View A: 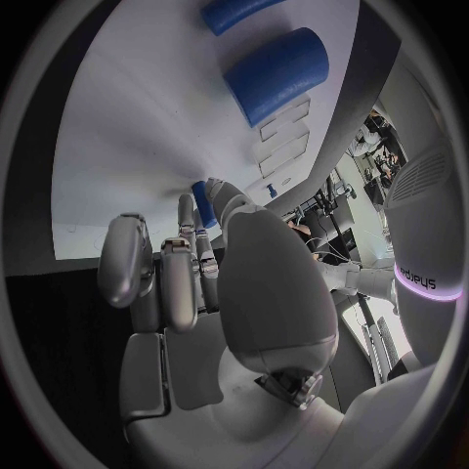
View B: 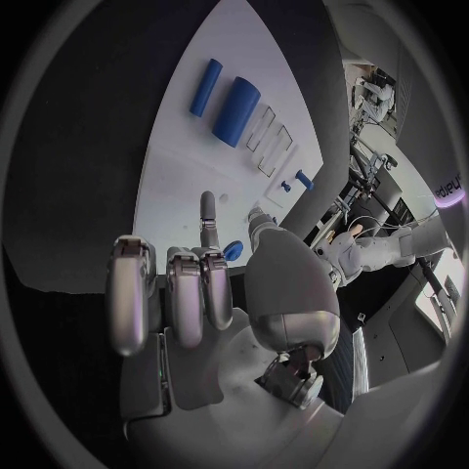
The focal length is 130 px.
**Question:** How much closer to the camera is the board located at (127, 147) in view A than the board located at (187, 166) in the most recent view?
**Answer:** 3.5 in.

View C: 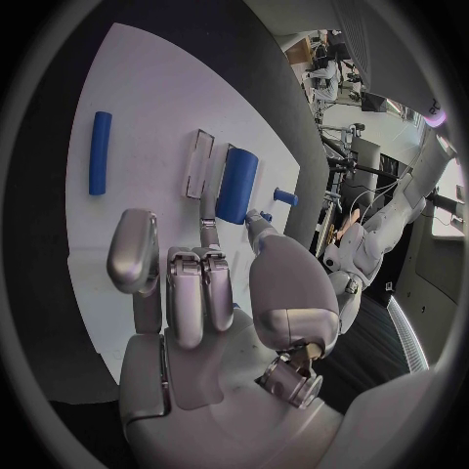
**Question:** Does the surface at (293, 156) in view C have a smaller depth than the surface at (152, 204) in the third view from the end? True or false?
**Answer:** False.

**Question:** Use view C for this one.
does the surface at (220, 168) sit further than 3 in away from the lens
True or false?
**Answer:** True.

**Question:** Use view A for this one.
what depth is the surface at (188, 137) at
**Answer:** Approx. 3.2 in.

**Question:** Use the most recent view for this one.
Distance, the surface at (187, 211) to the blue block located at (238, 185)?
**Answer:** Approx. 2.4 in.

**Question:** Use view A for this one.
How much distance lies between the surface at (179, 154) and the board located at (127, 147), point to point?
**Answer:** Approx. 1.5 in.

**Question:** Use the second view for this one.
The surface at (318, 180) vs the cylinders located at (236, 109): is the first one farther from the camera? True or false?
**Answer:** True.

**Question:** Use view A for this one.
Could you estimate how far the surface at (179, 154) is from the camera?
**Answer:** Approx. 3.4 in.

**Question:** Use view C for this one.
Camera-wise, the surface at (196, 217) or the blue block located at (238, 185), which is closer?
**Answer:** The blue block located at (238, 185).

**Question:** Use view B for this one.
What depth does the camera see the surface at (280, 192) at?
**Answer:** Approx. 11.2 in.

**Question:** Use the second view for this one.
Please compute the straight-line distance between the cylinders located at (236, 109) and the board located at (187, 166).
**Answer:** Approx. 3.1 in.

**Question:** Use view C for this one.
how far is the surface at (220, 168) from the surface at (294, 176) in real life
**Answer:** Approx. 8.6 in.

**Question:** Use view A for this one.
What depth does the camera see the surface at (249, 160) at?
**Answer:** Approx. 6.0 in.

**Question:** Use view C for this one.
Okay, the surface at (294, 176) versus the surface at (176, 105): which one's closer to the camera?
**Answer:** The surface at (176, 105).

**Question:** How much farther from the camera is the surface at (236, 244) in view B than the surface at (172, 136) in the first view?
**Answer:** 9.9 in.

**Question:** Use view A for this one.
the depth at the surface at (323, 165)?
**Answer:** Approx. 12.2 in.

